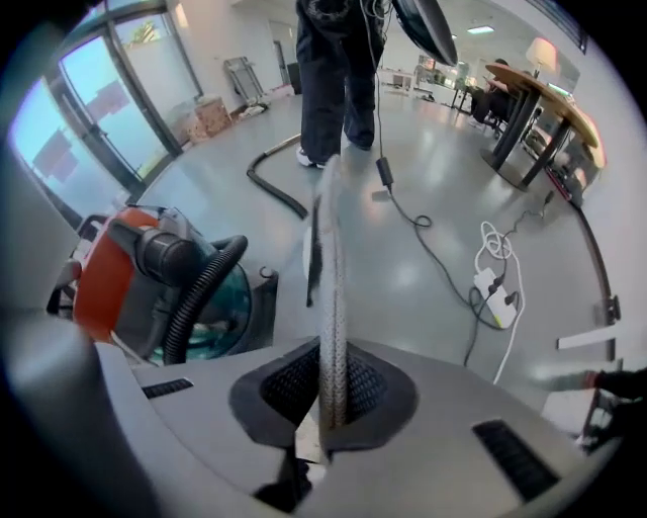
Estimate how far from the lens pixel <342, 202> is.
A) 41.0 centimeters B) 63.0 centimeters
B) 63.0 centimeters
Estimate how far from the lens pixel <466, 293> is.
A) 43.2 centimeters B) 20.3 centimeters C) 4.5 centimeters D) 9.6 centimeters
A) 43.2 centimeters
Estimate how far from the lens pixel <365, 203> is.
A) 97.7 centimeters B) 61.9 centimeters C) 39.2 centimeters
B) 61.9 centimeters
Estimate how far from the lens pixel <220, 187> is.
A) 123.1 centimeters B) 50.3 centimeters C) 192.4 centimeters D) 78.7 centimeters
D) 78.7 centimeters
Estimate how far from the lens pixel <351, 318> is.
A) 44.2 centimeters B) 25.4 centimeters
A) 44.2 centimeters
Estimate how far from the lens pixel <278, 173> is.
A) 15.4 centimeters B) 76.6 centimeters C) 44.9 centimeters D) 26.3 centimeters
B) 76.6 centimeters
